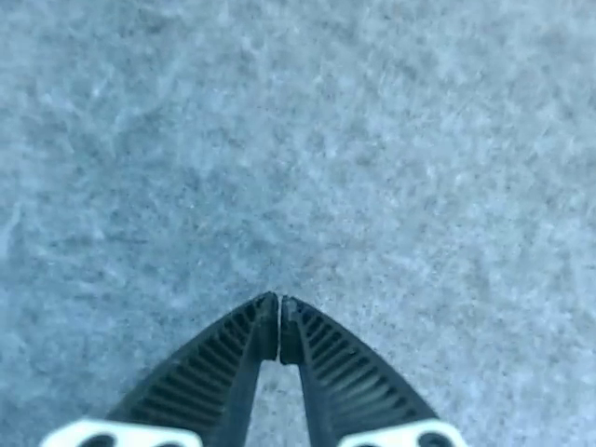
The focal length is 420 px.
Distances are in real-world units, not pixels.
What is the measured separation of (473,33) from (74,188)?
0.154m

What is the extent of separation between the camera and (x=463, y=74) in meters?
0.160

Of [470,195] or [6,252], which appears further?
[470,195]

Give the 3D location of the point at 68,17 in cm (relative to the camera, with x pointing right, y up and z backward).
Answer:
(-8.1, 6.9, -14.0)

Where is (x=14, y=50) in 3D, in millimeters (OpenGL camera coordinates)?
(-96, 57, -136)

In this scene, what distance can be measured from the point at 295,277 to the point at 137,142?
0.069 meters

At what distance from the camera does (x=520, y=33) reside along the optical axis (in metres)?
0.165

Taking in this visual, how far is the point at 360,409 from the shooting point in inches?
3.40

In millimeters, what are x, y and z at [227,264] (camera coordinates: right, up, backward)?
(-28, -13, -141)

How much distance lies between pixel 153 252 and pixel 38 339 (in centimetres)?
4.2

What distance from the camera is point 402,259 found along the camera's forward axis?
0.150 metres

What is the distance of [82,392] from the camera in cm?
12.9

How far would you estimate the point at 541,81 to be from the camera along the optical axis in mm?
164

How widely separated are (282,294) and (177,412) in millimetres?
63

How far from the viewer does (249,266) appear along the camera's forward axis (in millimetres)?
141

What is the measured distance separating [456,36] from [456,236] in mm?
76

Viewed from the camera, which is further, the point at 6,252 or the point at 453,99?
the point at 453,99

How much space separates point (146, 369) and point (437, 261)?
105mm

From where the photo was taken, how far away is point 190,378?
9.2cm

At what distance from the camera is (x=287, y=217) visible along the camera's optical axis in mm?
145
